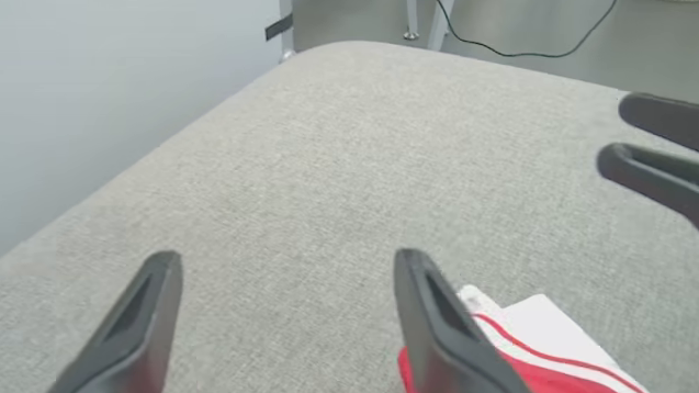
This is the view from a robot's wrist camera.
(1) I want the one farther from the camera, the surface at column 632, row 270 or the surface at column 662, row 71.
Solution: the surface at column 662, row 71
(2) Give me the range from the camera to the surface at column 611, row 43.
Solution: About 1.864m from the camera.
(3) Estimate the camera's range to the surface at column 361, row 321.
Solution: Maybe 0.280m.
(4) Of the surface at column 605, row 32 and the surface at column 440, row 135, which has the smaller depth?
Solution: the surface at column 440, row 135
(5) From this vantage point, how far off is the surface at column 224, row 172?
Solution: The surface at column 224, row 172 sits about 0.393m away.
(6) What distance is there between the surface at column 605, row 32 and the surface at column 361, row 321?
Solution: Roughly 1.939m in a straight line.
(7) If you stretched a string from the surface at column 611, row 43 straight to the surface at column 662, row 71, how long would it be?
Solution: Close to 0.199m.
